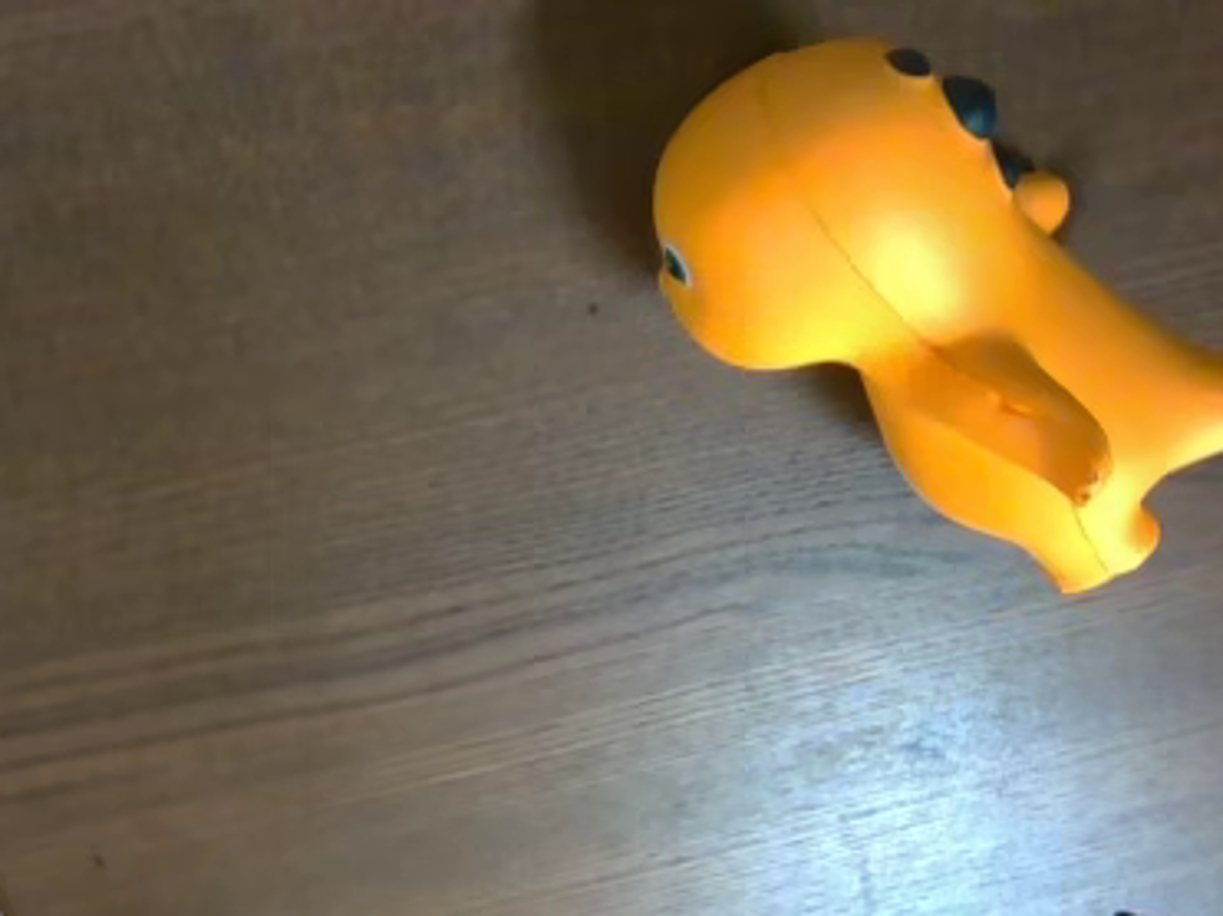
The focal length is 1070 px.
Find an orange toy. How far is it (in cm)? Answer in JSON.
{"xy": [858, 225], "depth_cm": 20.1}
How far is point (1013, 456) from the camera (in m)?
0.21
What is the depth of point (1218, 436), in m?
0.22
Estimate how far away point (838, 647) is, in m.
0.30
